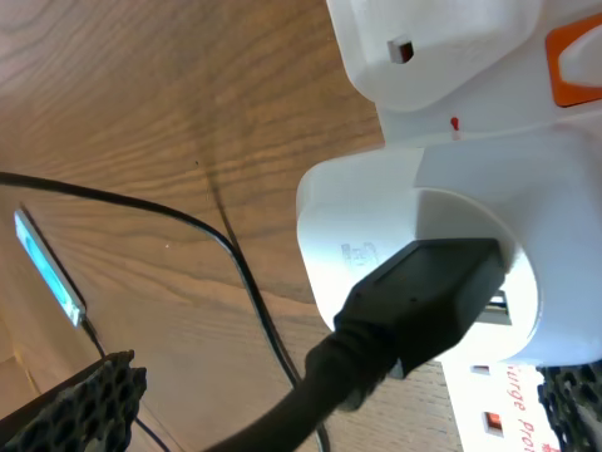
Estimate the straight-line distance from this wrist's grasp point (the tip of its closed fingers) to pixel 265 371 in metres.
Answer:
0.170

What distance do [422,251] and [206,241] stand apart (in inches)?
7.50

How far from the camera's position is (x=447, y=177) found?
0.070 meters

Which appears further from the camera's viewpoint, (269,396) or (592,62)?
(269,396)

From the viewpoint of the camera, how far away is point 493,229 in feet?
0.213

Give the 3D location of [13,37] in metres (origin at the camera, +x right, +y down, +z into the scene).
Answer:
(-0.223, -0.147, 0.325)

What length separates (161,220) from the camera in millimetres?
271

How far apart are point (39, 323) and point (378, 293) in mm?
778

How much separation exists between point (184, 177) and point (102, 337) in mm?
318

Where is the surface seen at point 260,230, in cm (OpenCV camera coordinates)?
(-2.0, 0.2, 20.5)

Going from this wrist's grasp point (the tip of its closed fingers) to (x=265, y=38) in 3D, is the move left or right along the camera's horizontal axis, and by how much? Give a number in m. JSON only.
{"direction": "left", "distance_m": 0.019}

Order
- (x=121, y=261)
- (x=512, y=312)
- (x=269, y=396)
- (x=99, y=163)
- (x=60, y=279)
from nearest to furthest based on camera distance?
(x=512, y=312) → (x=269, y=396) → (x=99, y=163) → (x=121, y=261) → (x=60, y=279)

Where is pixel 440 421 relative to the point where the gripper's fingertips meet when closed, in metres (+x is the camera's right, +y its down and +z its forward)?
(0.055, 0.048, 0.075)

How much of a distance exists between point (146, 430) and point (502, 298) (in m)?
0.522

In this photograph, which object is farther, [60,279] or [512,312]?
[60,279]

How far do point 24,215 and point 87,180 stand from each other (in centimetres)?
22.2

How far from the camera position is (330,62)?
0.470ft

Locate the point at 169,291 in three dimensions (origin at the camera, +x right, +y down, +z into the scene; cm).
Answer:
(-9.5, 4.8, 30.3)

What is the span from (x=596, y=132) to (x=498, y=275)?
0.133ft

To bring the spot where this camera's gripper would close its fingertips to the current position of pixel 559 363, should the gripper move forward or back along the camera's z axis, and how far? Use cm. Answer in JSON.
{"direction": "back", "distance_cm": 2.3}

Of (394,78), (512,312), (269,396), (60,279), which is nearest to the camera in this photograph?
(512,312)

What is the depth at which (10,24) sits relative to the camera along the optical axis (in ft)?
1.043

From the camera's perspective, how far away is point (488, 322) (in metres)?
0.072

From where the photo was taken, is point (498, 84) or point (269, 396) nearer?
point (498, 84)

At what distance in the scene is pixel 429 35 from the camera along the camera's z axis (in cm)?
8.9

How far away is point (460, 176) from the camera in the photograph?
0.068m

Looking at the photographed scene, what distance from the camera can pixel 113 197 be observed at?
7.14 inches
